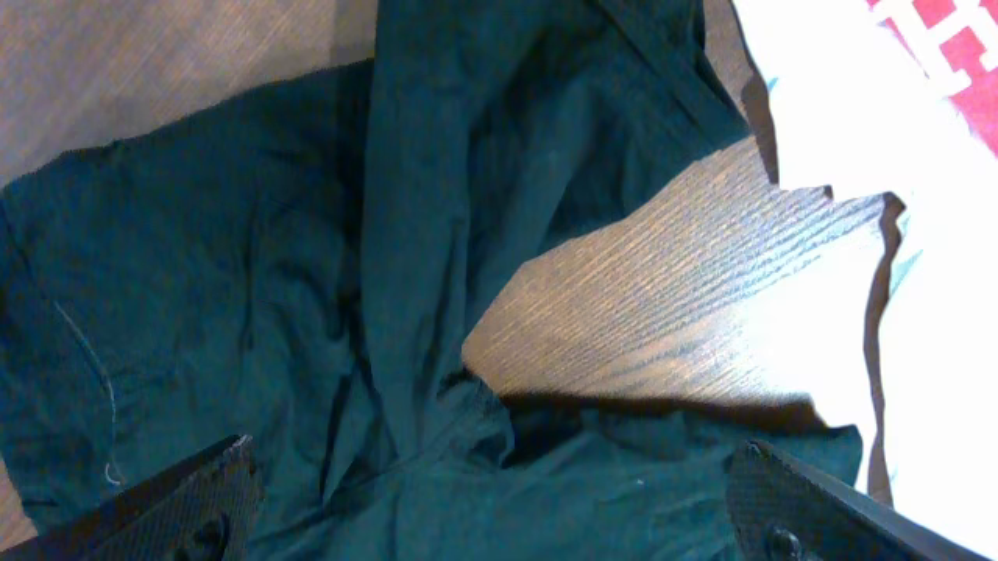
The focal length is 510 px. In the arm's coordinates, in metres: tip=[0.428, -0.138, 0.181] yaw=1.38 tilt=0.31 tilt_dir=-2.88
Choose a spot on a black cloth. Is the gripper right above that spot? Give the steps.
Black cloth: pixel (261, 257)
Where the gripper would land: (544, 290)
Gap right in the picture: about -0.166 m
Gap up in the picture: about 0.016 m
Picture right, in the arm's axes = (cos(yaw), sin(yaw)) = (cos(1.38), sin(1.38)) = (0.190, 0.982)
Picture up, in the arm's axes = (-sin(yaw), cos(yaw)) = (-0.982, 0.190)
Move = gap right * picture right + gap up * picture up = -0.166 * (0.190, 0.982) + 0.016 * (-0.982, 0.190) = (-0.047, -0.160) m
Goal = tip + move = (0.428, -0.138) + (-0.047, -0.160) = (0.381, -0.298) m
Length of the move = sqrt((-0.047)^2 + (-0.160)^2) = 0.167 m
Lined up (within 0.02 m)? 0.167 >= 0.02, so no
